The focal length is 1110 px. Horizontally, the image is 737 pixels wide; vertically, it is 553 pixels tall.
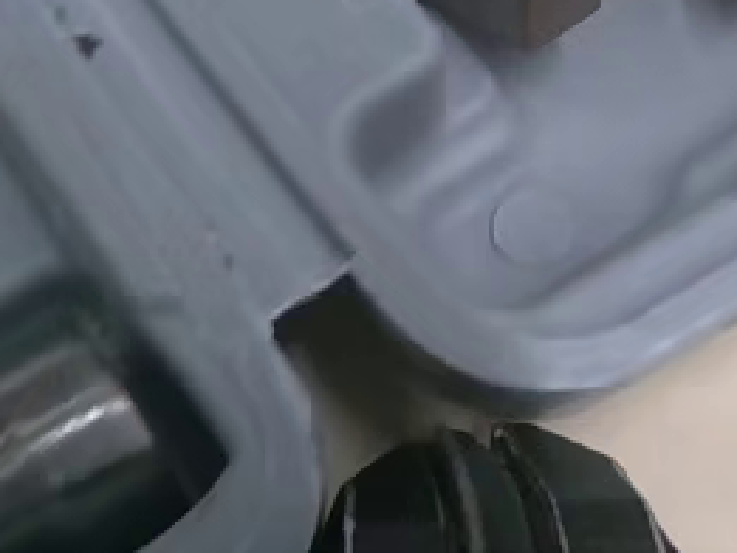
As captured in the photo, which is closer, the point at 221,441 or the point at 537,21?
the point at 221,441

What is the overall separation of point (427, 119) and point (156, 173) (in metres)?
0.02

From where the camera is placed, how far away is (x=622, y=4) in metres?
0.11

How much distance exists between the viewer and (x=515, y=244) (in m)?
0.10

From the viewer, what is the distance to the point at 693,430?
0.10 m

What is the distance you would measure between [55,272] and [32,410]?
0.044 ft

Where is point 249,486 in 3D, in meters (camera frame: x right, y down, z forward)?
(-0.009, 0.015, 0.080)

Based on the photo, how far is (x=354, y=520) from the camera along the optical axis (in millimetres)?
77

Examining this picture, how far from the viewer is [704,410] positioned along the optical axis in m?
0.10

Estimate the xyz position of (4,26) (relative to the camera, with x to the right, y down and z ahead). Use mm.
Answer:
(-31, -21, 96)

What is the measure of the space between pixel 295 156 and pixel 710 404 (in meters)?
0.05

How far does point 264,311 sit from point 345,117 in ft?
0.06

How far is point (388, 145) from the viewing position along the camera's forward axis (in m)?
0.10

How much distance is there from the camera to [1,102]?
0.09 metres

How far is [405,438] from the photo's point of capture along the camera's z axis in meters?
0.10

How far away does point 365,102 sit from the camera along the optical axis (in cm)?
9.4

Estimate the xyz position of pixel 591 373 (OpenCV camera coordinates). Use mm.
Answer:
(18, 8, 86)

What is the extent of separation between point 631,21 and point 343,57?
1.33 inches
